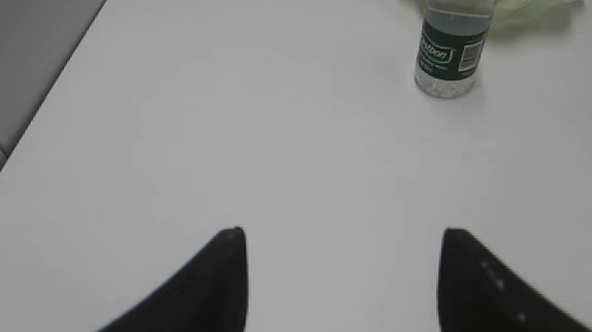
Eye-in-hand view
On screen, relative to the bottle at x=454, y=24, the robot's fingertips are lower.
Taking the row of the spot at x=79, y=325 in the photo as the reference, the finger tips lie above it.
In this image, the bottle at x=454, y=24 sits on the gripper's right.
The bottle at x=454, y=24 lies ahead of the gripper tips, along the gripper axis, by 33.5 cm.
